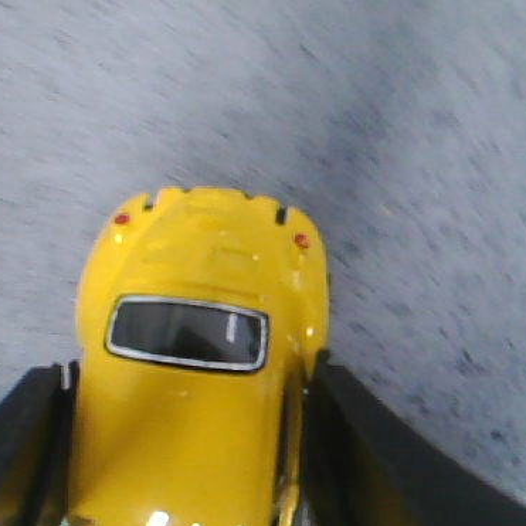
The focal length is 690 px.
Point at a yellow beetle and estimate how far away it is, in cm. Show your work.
Position in the image: (204, 291)
Opposite edges: (77, 402), (300, 414)
Size in the image = √((300 - 77)² + (414 - 402)²) = 223 px
Real size ≈ 3.7 cm
Depth = focal length × real size / size in the image = 690 × 3.7 / 223 = 11.4 cm
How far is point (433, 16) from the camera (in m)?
0.23
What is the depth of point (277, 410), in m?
0.11
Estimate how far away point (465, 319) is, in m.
0.23
